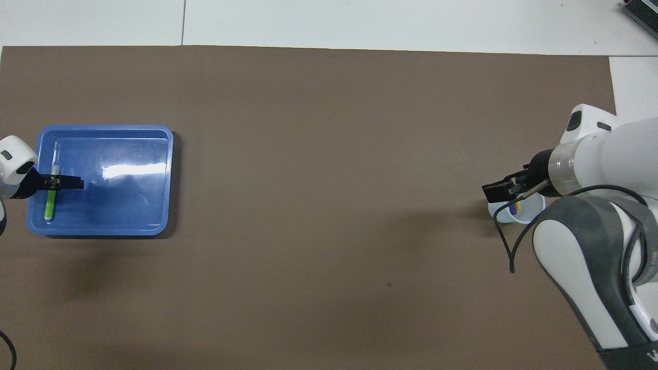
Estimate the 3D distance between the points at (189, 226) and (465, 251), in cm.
67.7
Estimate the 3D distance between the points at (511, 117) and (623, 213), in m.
0.626
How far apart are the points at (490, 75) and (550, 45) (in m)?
0.187
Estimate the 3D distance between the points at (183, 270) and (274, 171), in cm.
32.2
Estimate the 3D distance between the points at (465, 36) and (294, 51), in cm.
46.3
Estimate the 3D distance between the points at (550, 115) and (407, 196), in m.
0.438
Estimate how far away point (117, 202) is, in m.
0.860
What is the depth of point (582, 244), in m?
0.351
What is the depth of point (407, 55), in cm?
93.4
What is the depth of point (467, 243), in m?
0.861
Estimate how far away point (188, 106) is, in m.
0.901
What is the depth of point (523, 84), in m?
0.929
